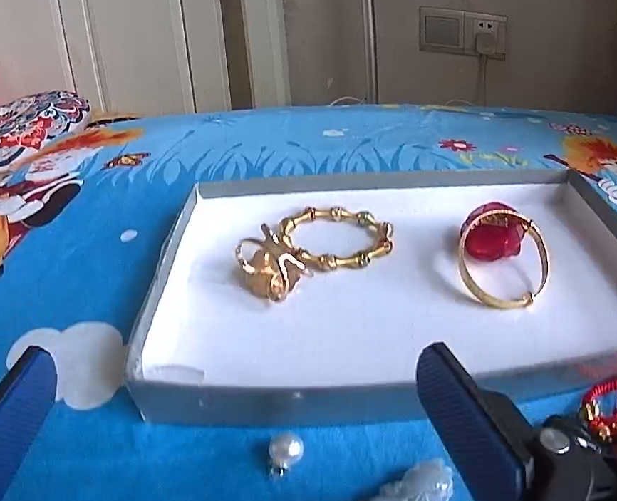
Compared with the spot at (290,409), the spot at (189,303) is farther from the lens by 0.067 m.
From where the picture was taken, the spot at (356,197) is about 0.299 m away.
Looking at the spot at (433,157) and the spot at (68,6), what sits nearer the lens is the spot at (433,157).
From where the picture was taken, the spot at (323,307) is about 0.233 m away.
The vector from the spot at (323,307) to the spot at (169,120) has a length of 0.341 m.
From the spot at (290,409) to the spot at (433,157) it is 0.294 m.
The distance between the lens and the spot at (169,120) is 0.471 m.
